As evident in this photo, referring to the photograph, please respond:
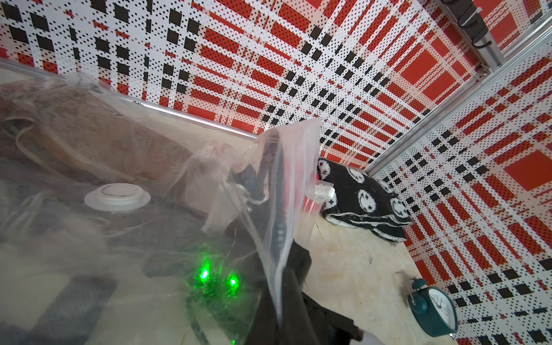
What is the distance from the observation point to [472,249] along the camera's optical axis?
546 mm

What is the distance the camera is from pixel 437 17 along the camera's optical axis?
0.443 m

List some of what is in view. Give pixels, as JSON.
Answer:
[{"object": "round white valve cap", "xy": [117, 194]}]

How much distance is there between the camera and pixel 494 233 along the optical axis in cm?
51.7

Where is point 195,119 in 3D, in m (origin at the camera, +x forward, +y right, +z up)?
(0.499, -0.211, 0.124)

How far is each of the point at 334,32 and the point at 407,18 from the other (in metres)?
0.167

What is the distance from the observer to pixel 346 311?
0.371m

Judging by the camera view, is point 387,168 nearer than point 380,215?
No

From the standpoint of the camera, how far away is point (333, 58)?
477mm

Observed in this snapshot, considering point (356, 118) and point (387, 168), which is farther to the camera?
point (387, 168)

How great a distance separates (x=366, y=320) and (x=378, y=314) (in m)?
0.043

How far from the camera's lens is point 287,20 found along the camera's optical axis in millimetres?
400

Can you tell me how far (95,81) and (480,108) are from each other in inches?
39.28

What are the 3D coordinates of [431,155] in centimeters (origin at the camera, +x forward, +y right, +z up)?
(66.3, 53.0, 5.0)

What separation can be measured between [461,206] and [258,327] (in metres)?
0.763

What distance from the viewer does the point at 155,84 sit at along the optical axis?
0.445m

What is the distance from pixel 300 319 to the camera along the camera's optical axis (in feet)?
0.209

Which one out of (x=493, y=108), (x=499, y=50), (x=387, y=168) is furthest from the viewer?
(x=387, y=168)
